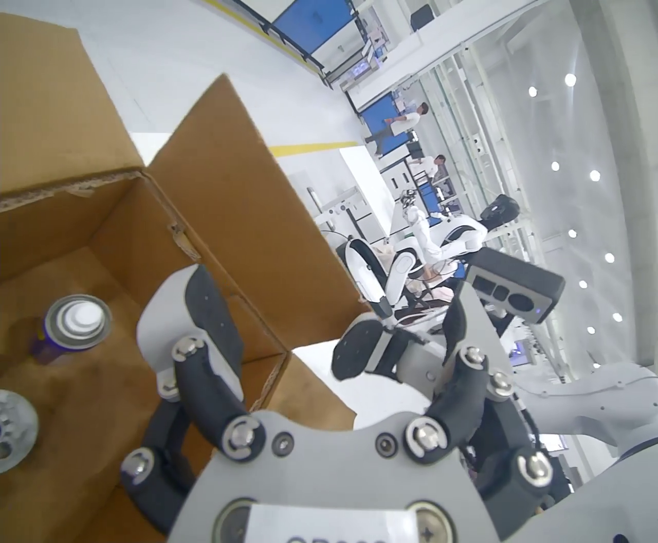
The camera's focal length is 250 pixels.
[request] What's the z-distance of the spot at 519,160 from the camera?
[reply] Looks like 5.17 m.
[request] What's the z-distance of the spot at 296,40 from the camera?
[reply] Looks like 3.29 m.
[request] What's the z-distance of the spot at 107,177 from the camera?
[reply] Looks like 0.18 m.
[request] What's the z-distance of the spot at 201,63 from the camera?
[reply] Looks like 1.67 m.
